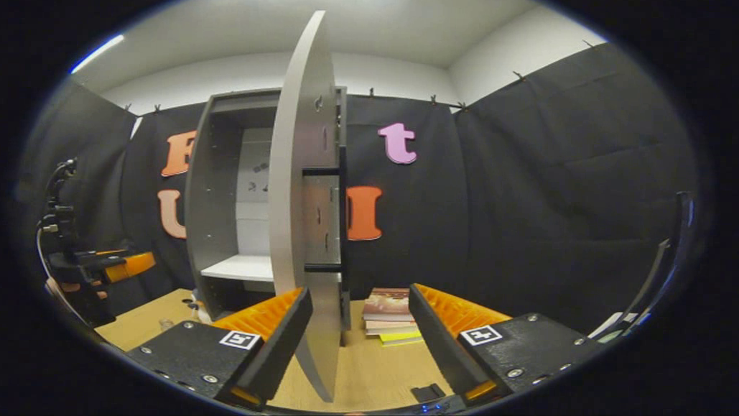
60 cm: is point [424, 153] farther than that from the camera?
yep
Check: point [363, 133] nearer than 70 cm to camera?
nope
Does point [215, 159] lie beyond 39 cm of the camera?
yep
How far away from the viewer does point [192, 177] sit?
Approximately 44.8 cm.
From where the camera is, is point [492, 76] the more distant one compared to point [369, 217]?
yep
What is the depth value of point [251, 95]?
Roughly 54.9 cm.
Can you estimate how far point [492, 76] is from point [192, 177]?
I'd say 239.7 cm.
